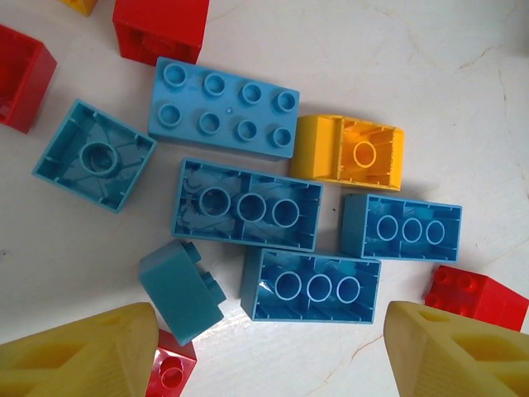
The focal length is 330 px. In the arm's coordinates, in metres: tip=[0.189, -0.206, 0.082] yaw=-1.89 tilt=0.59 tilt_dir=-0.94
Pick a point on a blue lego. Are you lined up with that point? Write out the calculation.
Blue lego: pixel (96, 157)
Where the gripper would land: (219, 273)
Offset right in the picture ≈ -0.051 m
Offset up in the picture ≈ 0.053 m
Picture right, in the arm's axes = (cos(yaw), sin(yaw)) = (cos(-1.89), sin(-1.89)) = (-0.314, -0.949)
Picture up, in the arm's axes = (-sin(yaw), cos(yaw)) = (0.949, -0.314)
Move = offset right · picture right + offset up · picture up = -0.051 · (-0.314, -0.949) + 0.053 · (0.949, -0.314) = (0.066, 0.032) m
Target = tip + move = (0.189, -0.206) + (0.066, 0.032) = (0.255, -0.174) m
Length of the move = √(0.066² + 0.032²) = 0.073 m
Lined up (within 0.02 m)? 0.073 ≥ 0.02, so no
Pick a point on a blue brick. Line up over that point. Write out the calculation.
Blue brick: pixel (383, 227)
Where the gripper would land: (219, 273)
Offset right in the picture ≈ 0.083 m
Offset up in the picture ≈ 0.020 m
Picture right, in the arm's axes = (cos(yaw), sin(yaw)) = (cos(-1.89), sin(-1.89)) = (-0.314, -0.949)
Picture up, in the arm's axes = (-sin(yaw), cos(yaw)) = (0.949, -0.314)
Move = offset right · picture right + offset up · picture up = 0.083 · (-0.314, -0.949) + 0.020 · (0.949, -0.314) = (-0.007, -0.085) m
Target = tip + move = (0.189, -0.206) + (-0.007, -0.085) = (0.182, -0.291) m
Length of the move = √((-0.007)² + (-0.085)²) = 0.085 m
Lined up to begin with (within 0.02 m)? 0.085 ≥ 0.02, so no
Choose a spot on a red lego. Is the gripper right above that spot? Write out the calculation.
Red lego: pixel (153, 28)
Where the gripper would land: (219, 273)
Offset right in the picture ≈ -0.030 m
Offset up in the picture ≈ 0.097 m
Picture right, in the arm's axes = (cos(yaw), sin(yaw)) = (cos(-1.89), sin(-1.89)) = (-0.314, -0.949)
Picture up, in the arm's axes = (-sin(yaw), cos(yaw)) = (0.949, -0.314)
Move = offset right · picture right + offset up · picture up = -0.030 · (-0.314, -0.949) + 0.097 · (0.949, -0.314) = (0.101, -0.002) m
Target = tip + move = (0.189, -0.206) + (0.101, -0.002) = (0.290, -0.208) m
Length of the move = √(0.101² + (-0.002)²) = 0.101 m
Lined up (within 0.02 m)? 0.101 ≥ 0.02, so no
